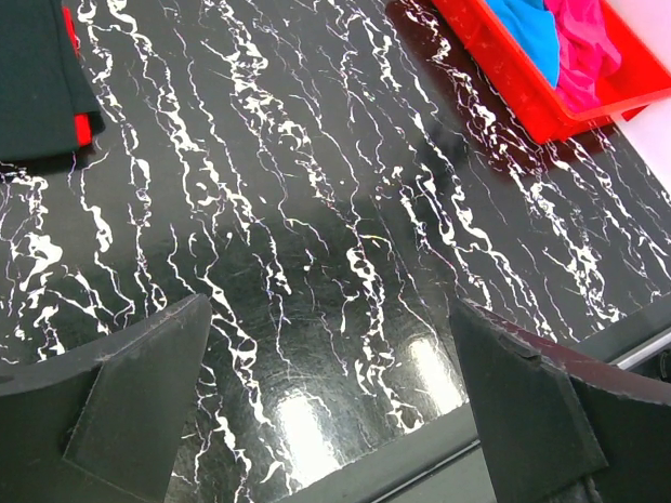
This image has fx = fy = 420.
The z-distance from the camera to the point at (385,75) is 626 mm.
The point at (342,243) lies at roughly 486 mm from the camera.
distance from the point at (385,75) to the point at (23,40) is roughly 446 mm
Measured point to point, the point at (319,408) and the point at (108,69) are 462 mm apart.
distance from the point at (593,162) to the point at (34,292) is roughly 765 mm
